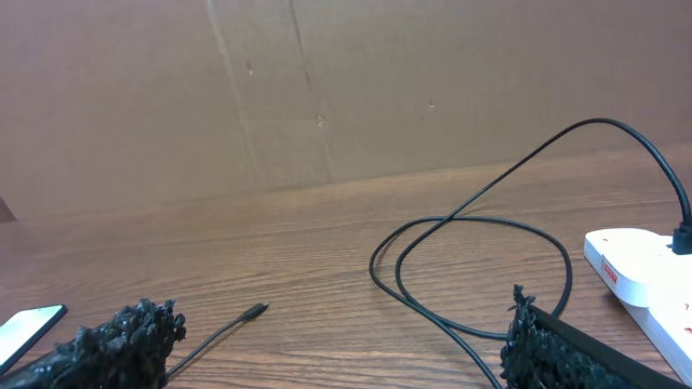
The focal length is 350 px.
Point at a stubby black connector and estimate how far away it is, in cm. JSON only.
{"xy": [683, 232], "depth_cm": 26.9}
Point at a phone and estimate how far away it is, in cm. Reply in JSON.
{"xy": [27, 325], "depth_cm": 43.3}
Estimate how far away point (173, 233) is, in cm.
60.7
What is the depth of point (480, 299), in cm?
33.2
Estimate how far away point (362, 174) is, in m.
0.646
